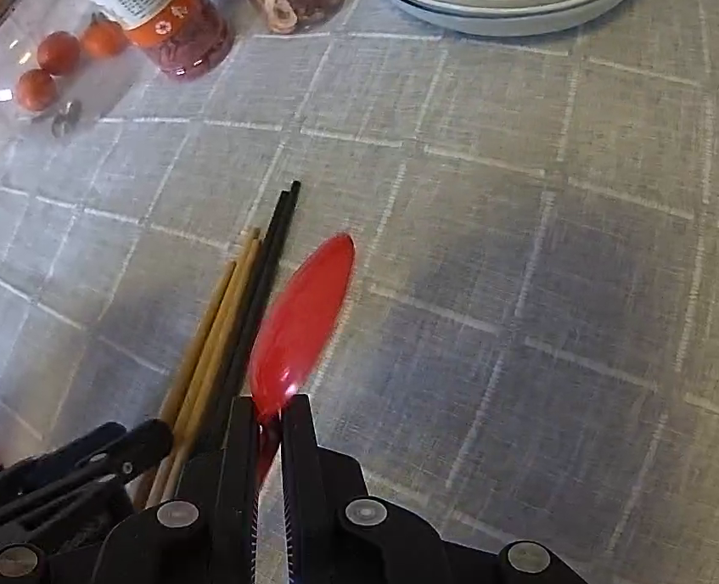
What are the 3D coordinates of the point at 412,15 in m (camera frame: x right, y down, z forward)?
(0.036, -0.160, 0.275)

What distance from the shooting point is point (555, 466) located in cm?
18.1

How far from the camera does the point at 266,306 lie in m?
0.244

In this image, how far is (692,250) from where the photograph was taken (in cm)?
18.7

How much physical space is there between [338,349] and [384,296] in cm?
3.0

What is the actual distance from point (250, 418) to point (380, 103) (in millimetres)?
200

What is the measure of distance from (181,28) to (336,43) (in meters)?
0.097

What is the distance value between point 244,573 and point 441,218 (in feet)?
0.605

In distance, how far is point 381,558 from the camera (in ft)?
0.229

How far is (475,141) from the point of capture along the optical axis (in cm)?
23.5

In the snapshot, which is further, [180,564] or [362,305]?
[362,305]

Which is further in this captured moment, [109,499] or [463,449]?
[463,449]

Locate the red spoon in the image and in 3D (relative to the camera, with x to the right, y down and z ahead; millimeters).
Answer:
(300, 327), at (-14, 8, 122)

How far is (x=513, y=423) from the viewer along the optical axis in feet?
0.630

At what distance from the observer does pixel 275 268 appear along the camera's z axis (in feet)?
0.817

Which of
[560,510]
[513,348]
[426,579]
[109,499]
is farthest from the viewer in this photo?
[513,348]

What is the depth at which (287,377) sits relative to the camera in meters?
0.115

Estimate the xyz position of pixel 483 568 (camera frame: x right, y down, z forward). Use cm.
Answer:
(2.1, 4.3, 7.4)
